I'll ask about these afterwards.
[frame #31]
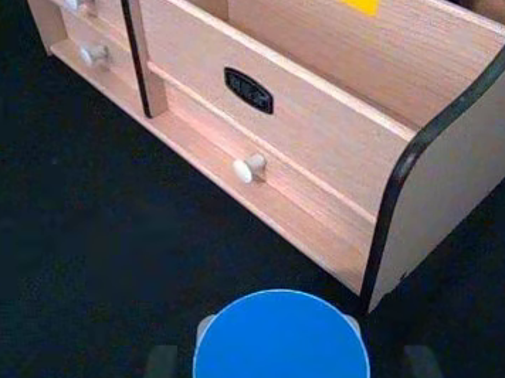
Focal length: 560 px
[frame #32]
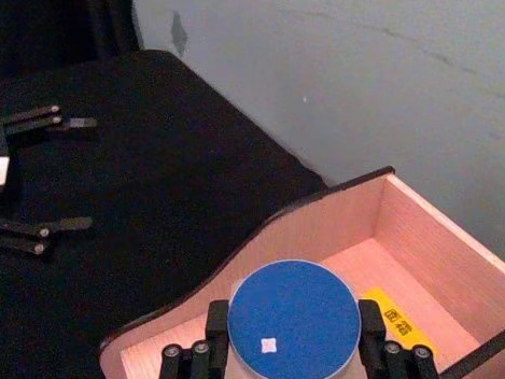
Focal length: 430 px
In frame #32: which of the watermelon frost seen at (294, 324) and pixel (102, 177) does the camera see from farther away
pixel (102, 177)

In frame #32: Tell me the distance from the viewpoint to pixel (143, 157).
50.9 cm

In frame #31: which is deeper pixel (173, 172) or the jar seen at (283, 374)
pixel (173, 172)

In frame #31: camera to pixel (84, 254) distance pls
26.9 cm

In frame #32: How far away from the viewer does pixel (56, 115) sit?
30.2 cm

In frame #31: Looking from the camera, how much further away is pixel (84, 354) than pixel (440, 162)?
4.1 cm

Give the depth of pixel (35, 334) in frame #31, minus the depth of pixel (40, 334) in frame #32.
-9.4 cm

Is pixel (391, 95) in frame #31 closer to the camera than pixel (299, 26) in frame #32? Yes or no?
yes

